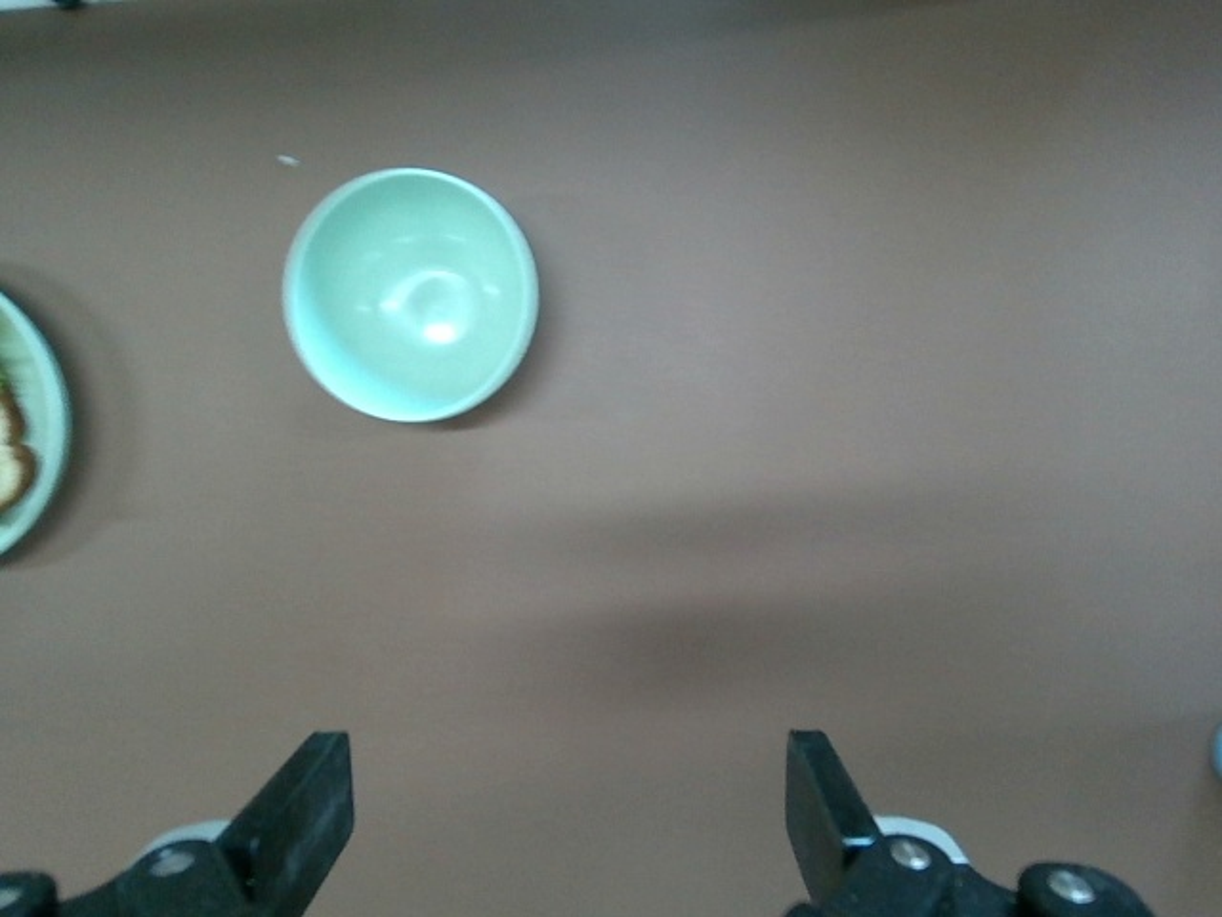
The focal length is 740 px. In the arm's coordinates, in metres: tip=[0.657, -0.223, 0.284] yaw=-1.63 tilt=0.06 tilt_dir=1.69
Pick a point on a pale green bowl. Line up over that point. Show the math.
Pale green bowl: at (409, 272)
Going straight down, the gripper lands at: (630, 520)
Gap right in the picture ≈ -0.128 m
Gap up in the picture ≈ 0.152 m
Picture right, in the arm's axes = (cos(yaw), sin(yaw)) = (cos(-1.63), sin(-1.63)) = (-0.059, -0.998)
Picture up, in the arm's axes = (-sin(yaw), cos(yaw)) = (0.998, -0.059)
Move = gap right × picture right + gap up × picture up = -0.128 × (-0.059, -0.998) + 0.152 × (0.998, -0.059) = (0.159, 0.119) m
New position = tip + move = (0.657, -0.223) + (0.159, 0.119) = (0.816, -0.104) m
Distance to move = √(0.159² + 0.119²) = 0.199 m
Lined up to begin with (within 0.02 m)? 0.199 ≥ 0.02, so no
